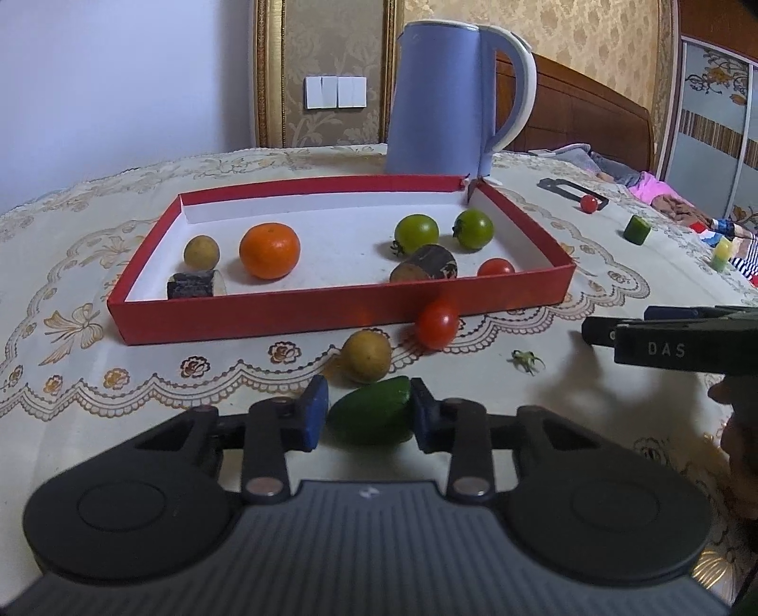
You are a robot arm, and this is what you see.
If the camera were focused on the blue kettle, would switching to the yellowish fruit located at (367, 351) mean focusing nearer?
Options: no | yes
yes
If two balls were rolled at equal speed straight from the camera, one to the blue kettle and one to the yellowish fruit located at (367, 351), which object would be hit first, the yellowish fruit located at (367, 351) or the blue kettle?
Options: the blue kettle | the yellowish fruit
the yellowish fruit
